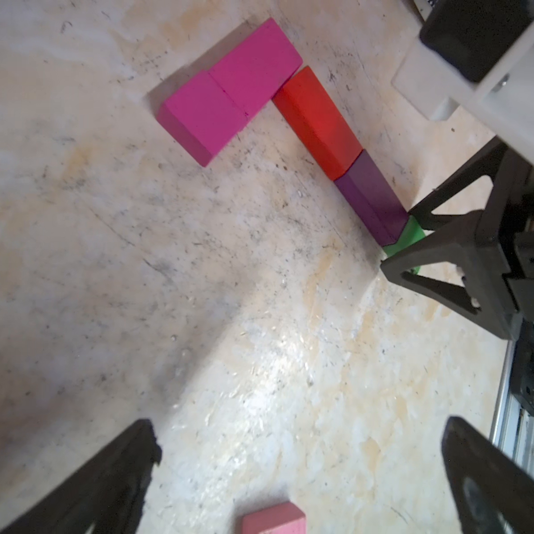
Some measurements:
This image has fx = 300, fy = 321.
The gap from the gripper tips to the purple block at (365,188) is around 15.2 cm.
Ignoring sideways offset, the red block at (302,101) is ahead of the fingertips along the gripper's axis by 13.8 cm.
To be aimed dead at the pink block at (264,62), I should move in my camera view up.
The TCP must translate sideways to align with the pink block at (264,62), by 1.7 cm to the left.
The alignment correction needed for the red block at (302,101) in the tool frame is 0.5 cm to the right and 8.8 cm up.
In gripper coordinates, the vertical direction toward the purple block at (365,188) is up.
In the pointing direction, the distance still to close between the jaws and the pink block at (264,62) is 13.1 cm.
